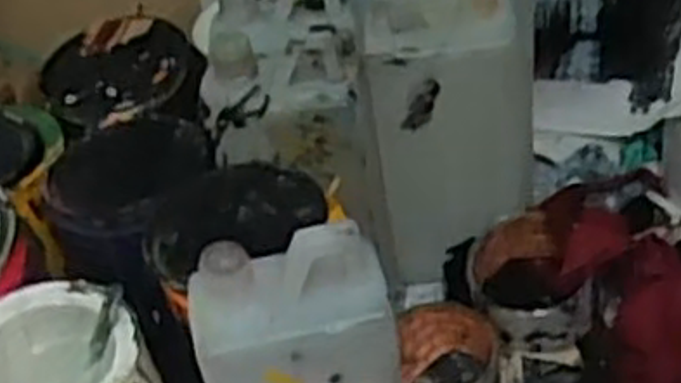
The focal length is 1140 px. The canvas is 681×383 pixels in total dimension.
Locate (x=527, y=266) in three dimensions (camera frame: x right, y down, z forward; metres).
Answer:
(0.125, 0.050, 0.757)

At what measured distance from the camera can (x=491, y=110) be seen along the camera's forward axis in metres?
0.720

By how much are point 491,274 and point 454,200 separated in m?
0.055

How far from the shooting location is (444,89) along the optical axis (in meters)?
0.703

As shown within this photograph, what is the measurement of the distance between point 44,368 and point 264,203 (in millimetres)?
167

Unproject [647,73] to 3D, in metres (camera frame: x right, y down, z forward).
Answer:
(0.235, -0.090, 0.879)

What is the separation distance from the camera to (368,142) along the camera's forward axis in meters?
0.673

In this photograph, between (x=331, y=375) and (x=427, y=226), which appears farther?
(x=427, y=226)

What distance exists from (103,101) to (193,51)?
0.076m

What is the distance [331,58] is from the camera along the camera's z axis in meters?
0.662

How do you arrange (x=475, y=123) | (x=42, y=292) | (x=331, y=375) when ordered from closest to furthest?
(x=331, y=375), (x=42, y=292), (x=475, y=123)

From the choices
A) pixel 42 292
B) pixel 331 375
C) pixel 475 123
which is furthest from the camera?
pixel 475 123

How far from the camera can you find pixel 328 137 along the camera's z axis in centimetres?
66.4

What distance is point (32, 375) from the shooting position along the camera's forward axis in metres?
0.676

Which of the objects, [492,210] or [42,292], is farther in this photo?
[492,210]

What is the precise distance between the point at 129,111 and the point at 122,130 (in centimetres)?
1.9

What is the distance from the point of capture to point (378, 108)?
70.6 cm

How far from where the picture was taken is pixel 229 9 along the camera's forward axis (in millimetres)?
712

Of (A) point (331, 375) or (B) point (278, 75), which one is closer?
(A) point (331, 375)

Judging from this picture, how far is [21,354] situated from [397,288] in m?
0.261

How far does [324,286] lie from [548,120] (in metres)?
0.423

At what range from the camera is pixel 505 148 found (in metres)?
0.743

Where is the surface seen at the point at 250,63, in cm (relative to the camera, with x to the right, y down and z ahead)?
(-5.1, -7.3, 66.4)
